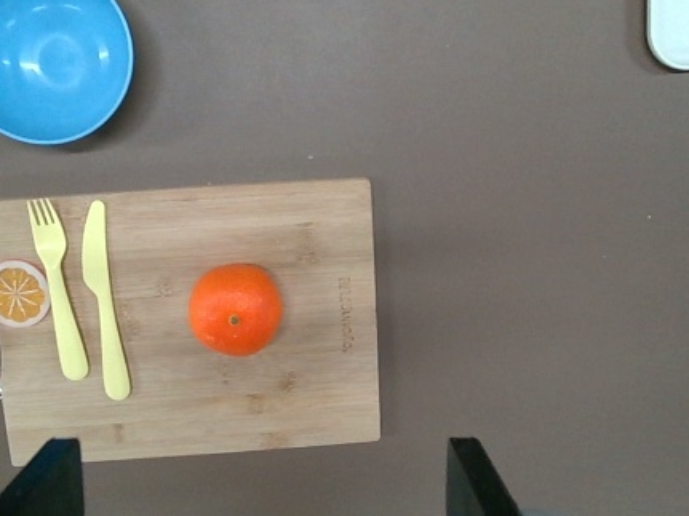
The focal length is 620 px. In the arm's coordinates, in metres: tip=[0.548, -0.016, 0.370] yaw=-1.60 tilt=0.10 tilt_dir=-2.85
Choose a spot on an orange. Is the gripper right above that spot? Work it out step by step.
Orange: at (234, 310)
Spot straight below the gripper: (280, 214)
Gap right in the image ~ -0.036 m
Gap up in the image ~ -0.064 m
Image right, in the arm's axes = (cos(yaw), sin(yaw)) = (cos(-1.60), sin(-1.60)) = (-0.029, -1.000)
Image up, in the arm's axes = (-sin(yaw), cos(yaw)) = (1.000, -0.029)
Move = gap right * image right + gap up * image up = -0.036 * (-0.029, -1.000) + (-0.064) * (1.000, -0.029) = (-0.063, 0.038) m
Target = tip + move = (0.548, -0.016) + (-0.063, 0.038) = (0.485, 0.022) m
Length of the move = sqrt((-0.063)**2 + 0.038**2) = 0.074 m
Lined up (within 0.02 m)? 0.074 >= 0.02, so no
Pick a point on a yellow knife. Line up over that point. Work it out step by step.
Yellow knife: at (96, 250)
Spot straight below the gripper: (280, 214)
Gap right in the image ~ -0.154 m
Gap up in the image ~ -0.027 m
Image right, in the arm's axes = (cos(yaw), sin(yaw)) = (cos(-1.60), sin(-1.60)) = (-0.029, -1.000)
Image up, in the arm's axes = (-sin(yaw), cos(yaw)) = (1.000, -0.029)
Move = gap right * image right + gap up * image up = -0.154 * (-0.029, -1.000) + (-0.027) * (1.000, -0.029) = (-0.023, 0.155) m
Target = tip + move = (0.548, -0.016) + (-0.023, 0.155) = (0.525, 0.139) m
Length of the move = sqrt((-0.023)**2 + 0.155**2) = 0.157 m
Lined up before the move (within 0.02 m)? 0.157 >= 0.02, so no
